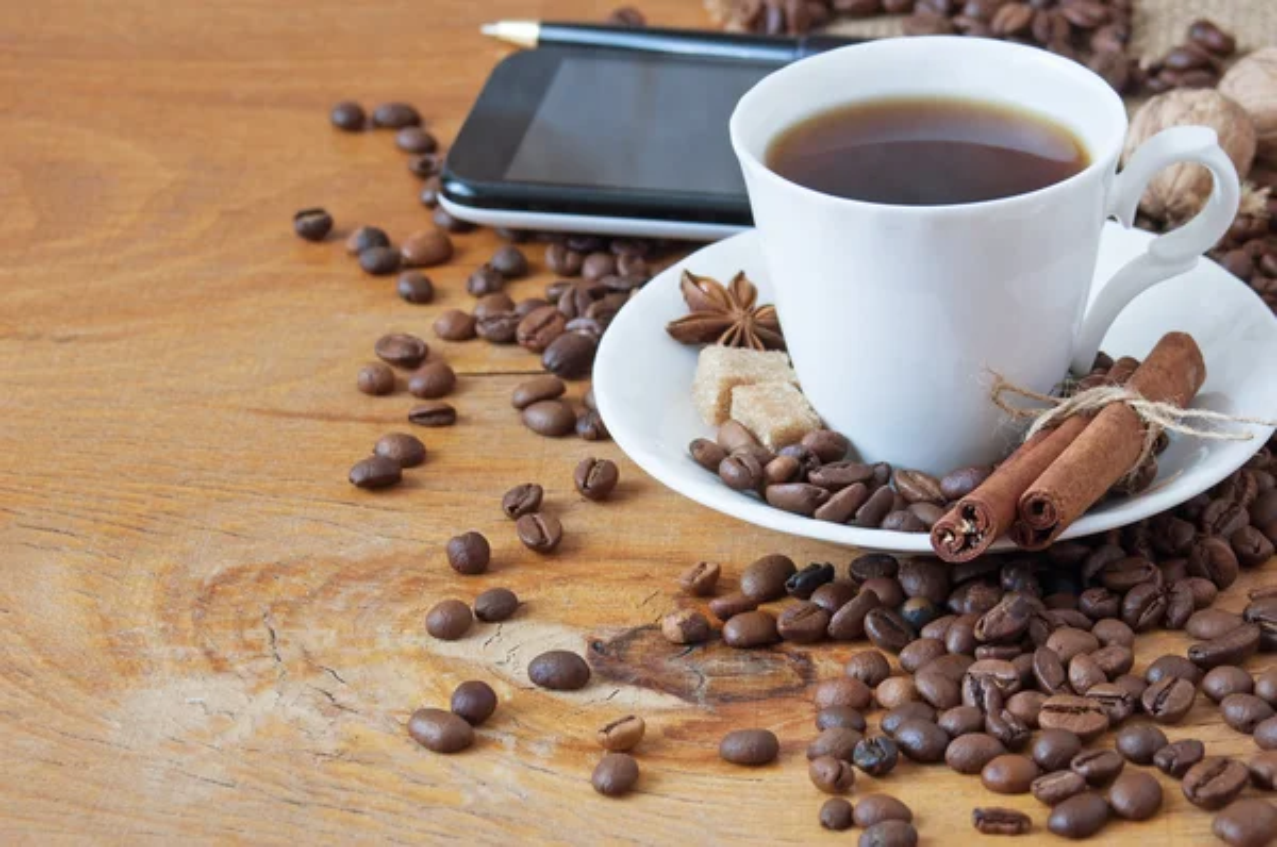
gripper opening for the white coffee cup at x=956, y=262: 8.1 cm.
width across the walnut at x=1190, y=177: 3.1 cm.
camera depth of the walnut at x=1190, y=177: 64.3 cm.
3D dist the cinnamon stick at x=1107, y=445 to the walnut at x=1190, y=177: 14.7 cm.
true width of the cinnamon stick at x=1107, y=445: 1.2 cm.
spatial distance the white coffee cup at x=956, y=262 to the star anise at x=726, y=316: 8.6 cm.
